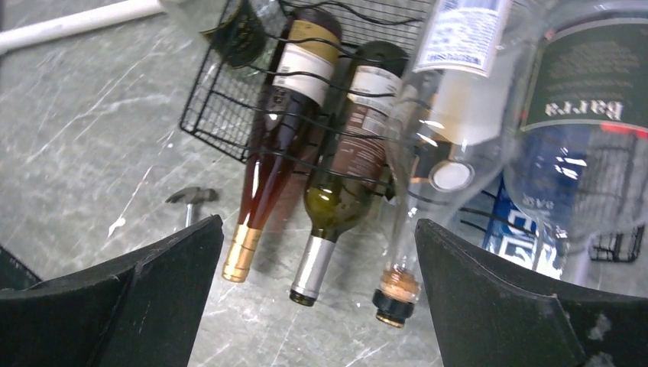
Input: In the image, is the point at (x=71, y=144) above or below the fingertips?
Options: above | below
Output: above
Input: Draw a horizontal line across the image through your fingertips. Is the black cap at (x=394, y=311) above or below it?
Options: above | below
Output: below
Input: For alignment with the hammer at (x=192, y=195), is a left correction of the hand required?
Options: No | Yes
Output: Yes
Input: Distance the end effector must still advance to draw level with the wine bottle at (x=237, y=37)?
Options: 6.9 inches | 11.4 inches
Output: 11.4 inches
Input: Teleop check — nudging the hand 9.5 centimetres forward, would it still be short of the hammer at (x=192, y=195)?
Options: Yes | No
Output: Yes
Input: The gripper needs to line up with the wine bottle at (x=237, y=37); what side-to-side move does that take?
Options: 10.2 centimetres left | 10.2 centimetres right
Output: 10.2 centimetres left
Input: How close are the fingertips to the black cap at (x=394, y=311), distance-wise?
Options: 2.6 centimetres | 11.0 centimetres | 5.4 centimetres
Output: 11.0 centimetres
